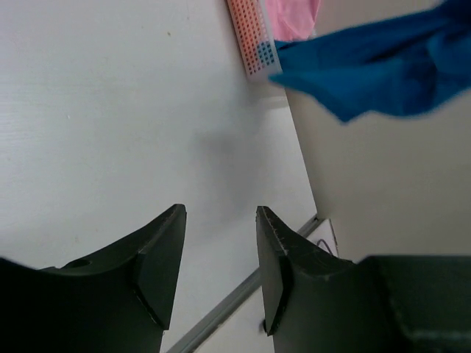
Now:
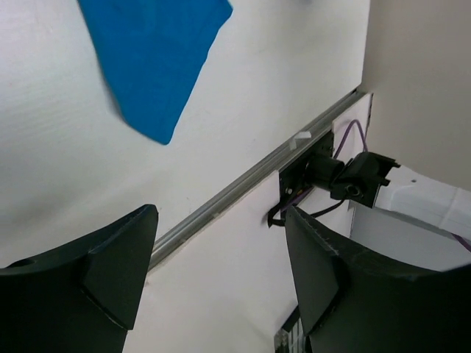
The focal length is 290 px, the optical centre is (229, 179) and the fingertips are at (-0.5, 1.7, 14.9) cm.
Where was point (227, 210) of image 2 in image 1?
[226, 321]
